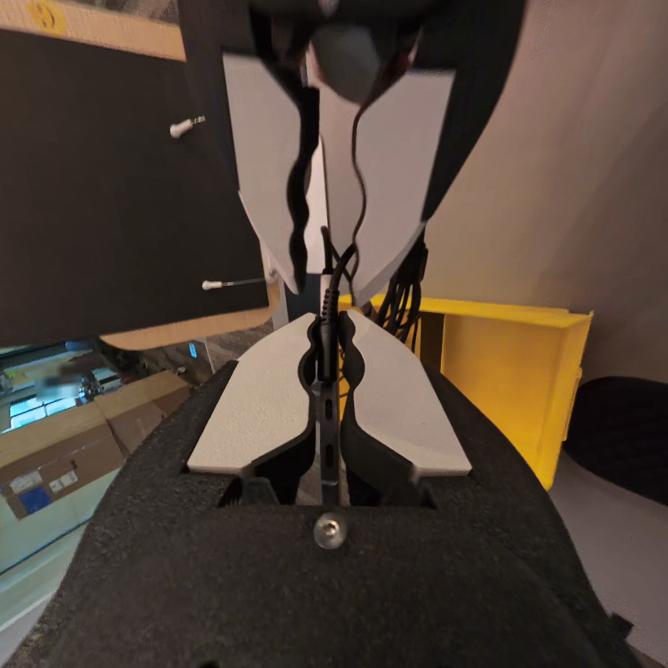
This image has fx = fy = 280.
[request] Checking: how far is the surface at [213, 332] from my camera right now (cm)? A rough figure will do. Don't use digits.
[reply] forty centimetres
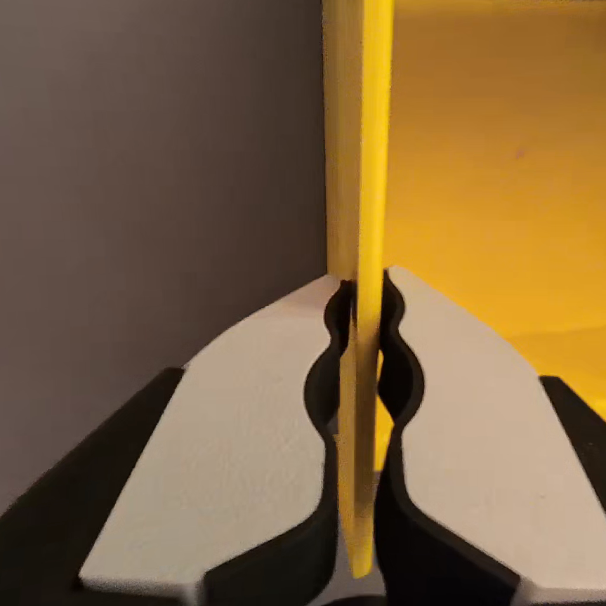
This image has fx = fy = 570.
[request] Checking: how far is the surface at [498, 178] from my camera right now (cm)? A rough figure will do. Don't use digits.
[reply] twenty-one centimetres
